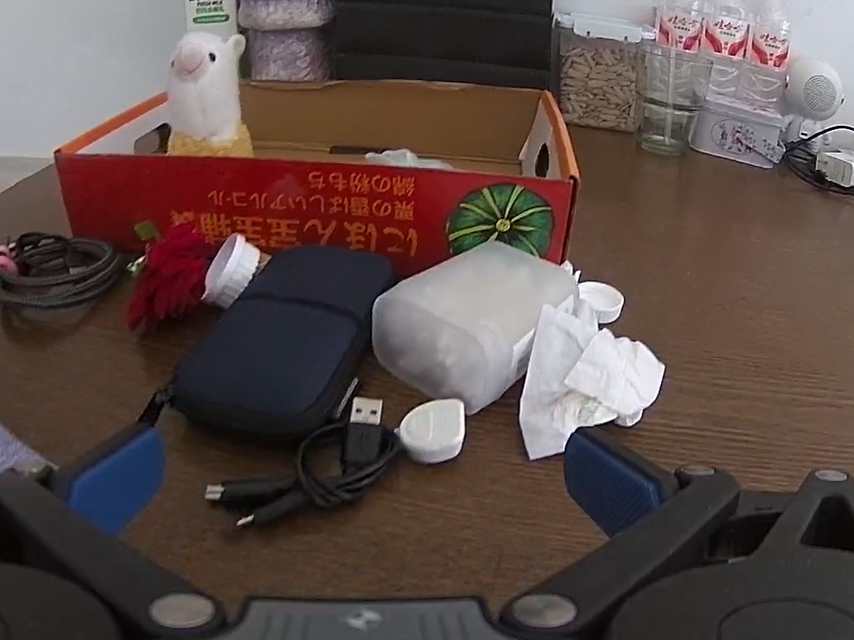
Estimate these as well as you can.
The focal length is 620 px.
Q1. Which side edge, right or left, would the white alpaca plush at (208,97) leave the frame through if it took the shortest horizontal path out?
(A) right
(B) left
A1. (B) left

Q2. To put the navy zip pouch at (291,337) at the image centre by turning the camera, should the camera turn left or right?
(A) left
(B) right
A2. (A) left

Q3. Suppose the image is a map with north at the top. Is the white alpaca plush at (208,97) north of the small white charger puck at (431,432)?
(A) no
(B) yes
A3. (B) yes

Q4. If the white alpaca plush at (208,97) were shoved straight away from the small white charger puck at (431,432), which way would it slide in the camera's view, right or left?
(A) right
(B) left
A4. (B) left

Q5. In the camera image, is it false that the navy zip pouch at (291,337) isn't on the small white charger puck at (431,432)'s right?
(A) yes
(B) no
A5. (B) no

